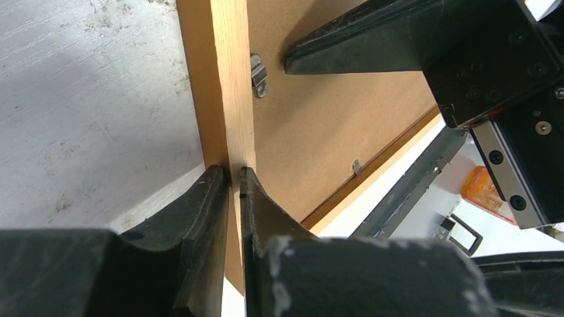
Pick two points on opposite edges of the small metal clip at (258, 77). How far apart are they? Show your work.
True size ≈ 1.9 cm
Opposite edges: (257, 54), (260, 97)
Size in pixels = √((260 - 257)² + (97 - 54)²) = 43 px
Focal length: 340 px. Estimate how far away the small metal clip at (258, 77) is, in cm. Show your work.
Depth = focal length × true size / size in pixels = 340 × 1.9 / 43 = 15.0 cm
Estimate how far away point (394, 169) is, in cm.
37.3
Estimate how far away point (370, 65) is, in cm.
15.5
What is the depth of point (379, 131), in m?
0.266
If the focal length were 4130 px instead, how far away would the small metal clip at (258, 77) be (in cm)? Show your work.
Depth = focal length × true size / size in pixels = 4130 × 1.9 / 43 = 182.5 cm
